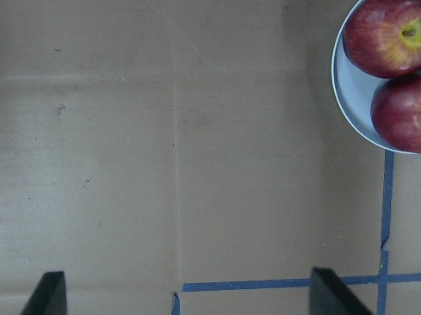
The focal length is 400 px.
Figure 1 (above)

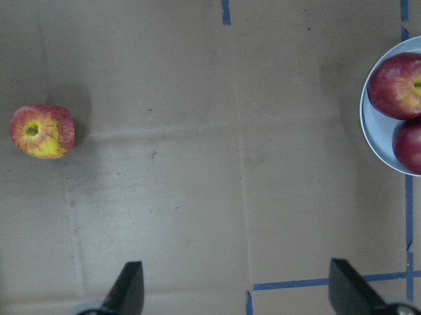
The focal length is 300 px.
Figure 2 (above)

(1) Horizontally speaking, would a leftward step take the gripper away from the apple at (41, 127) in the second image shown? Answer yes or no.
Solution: no
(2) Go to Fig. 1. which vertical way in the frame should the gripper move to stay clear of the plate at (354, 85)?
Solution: down
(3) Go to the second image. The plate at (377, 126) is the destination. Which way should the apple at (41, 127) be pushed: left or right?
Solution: right
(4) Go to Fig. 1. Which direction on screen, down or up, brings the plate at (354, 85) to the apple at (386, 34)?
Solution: up
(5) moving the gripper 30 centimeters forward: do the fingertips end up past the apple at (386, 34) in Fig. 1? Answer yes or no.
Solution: yes
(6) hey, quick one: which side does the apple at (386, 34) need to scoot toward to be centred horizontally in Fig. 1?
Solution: left
